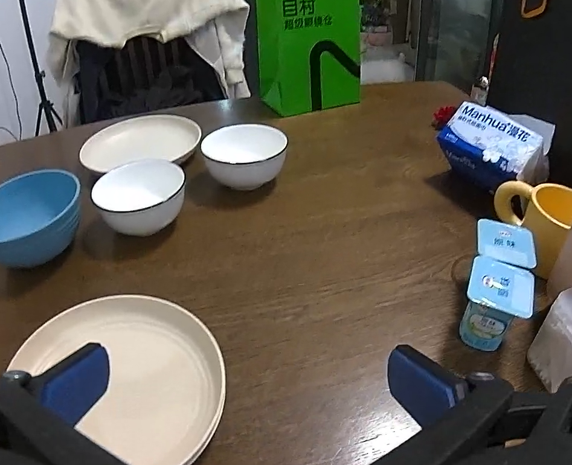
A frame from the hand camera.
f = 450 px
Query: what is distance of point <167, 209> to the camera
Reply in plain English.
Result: In this image, the depth of point <167, 209> is roughly 49.5 centimetres.
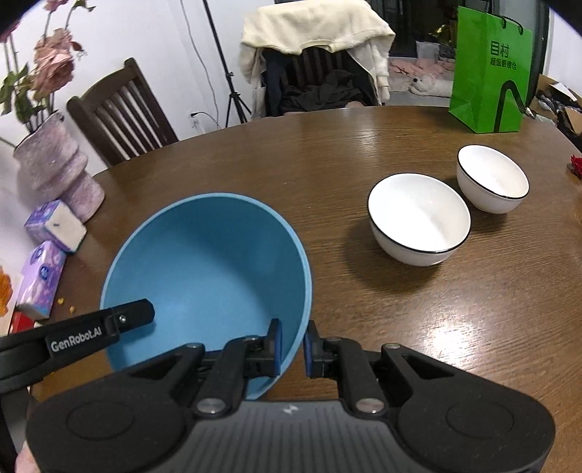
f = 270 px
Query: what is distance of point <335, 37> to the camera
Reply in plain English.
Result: In this image, the depth of point <335, 37> is roughly 84.7 centimetres.
